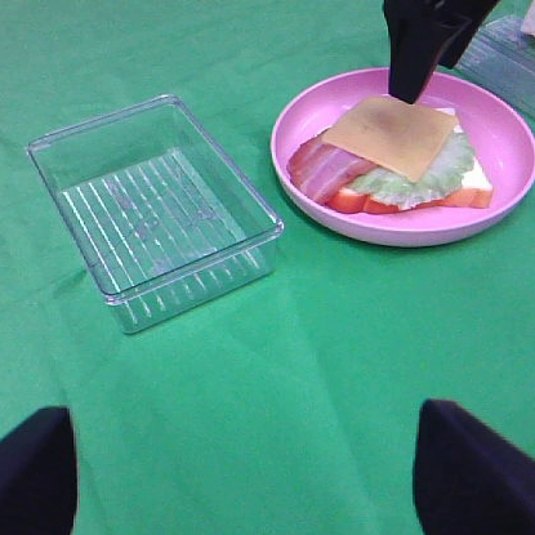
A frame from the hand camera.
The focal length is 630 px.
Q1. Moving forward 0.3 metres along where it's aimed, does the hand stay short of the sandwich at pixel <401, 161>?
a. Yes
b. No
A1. a.

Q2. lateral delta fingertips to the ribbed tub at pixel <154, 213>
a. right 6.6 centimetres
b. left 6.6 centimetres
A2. b.

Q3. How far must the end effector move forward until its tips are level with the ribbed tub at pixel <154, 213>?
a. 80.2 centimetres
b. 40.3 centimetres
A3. b.

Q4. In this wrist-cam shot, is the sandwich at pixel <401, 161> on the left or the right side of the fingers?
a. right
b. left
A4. a.

